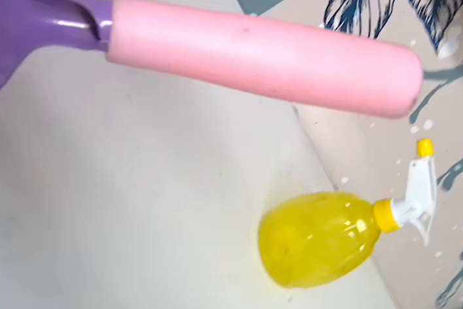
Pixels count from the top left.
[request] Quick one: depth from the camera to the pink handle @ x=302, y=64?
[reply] The pink handle @ x=302, y=64 sits about 12.7 cm away.
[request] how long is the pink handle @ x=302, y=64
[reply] I make the pink handle @ x=302, y=64 about 9.3 cm.
